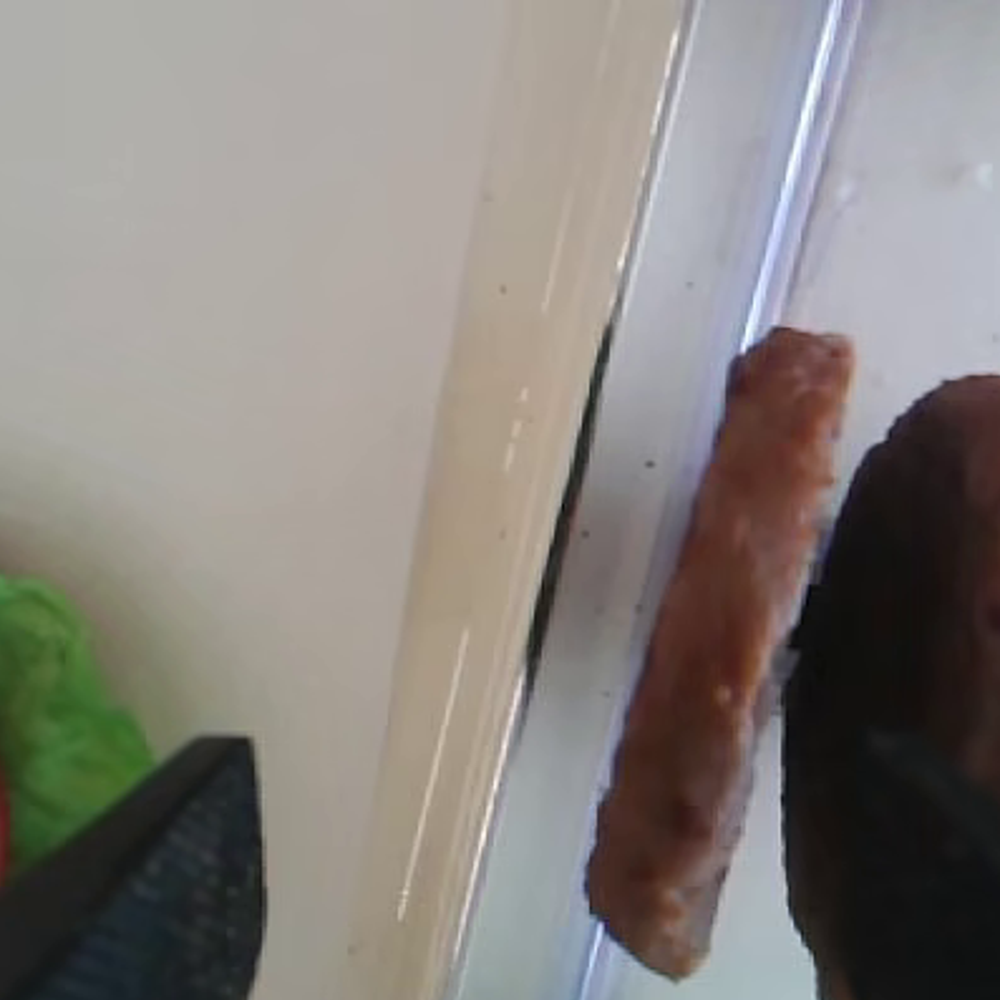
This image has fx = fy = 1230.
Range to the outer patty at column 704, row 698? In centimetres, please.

About 13.0 centimetres

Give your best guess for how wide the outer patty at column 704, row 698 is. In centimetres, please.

About 1.3 centimetres

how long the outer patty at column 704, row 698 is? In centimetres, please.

About 7.7 centimetres

